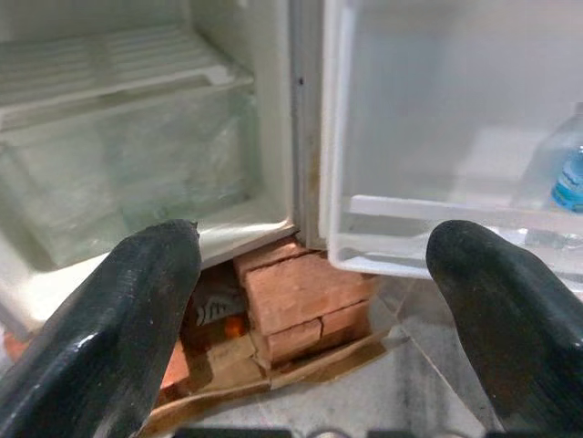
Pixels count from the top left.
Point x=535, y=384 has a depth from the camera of 6.3 cm.
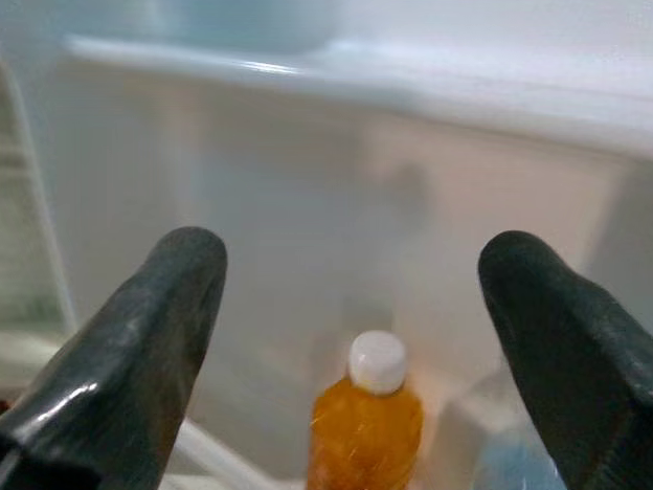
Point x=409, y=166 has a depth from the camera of 18.1 cm.
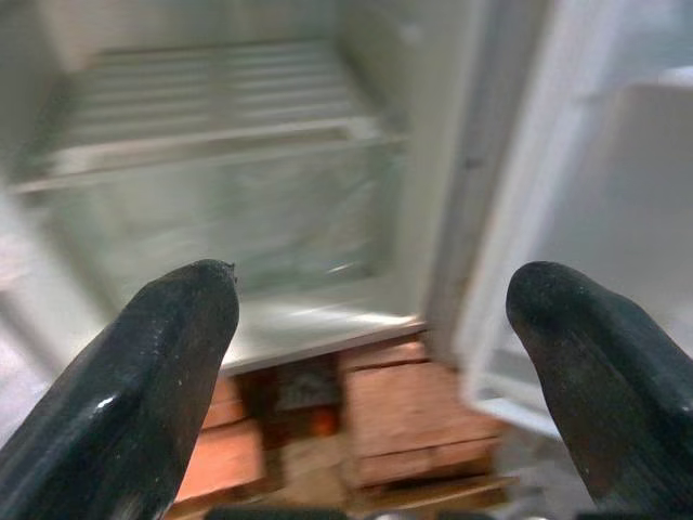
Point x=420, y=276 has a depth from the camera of 53.6 cm.
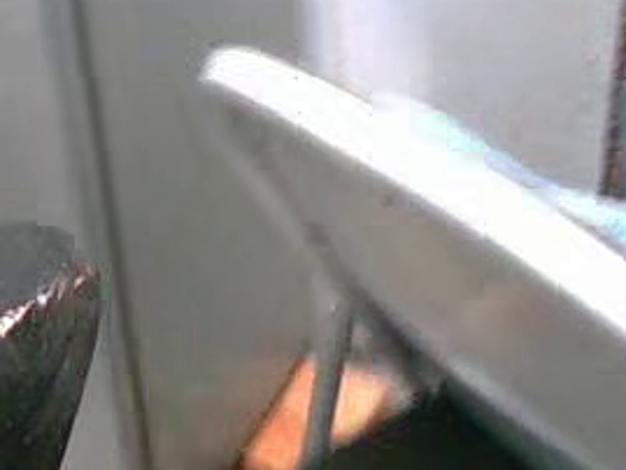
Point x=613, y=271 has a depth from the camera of 25.9 cm.
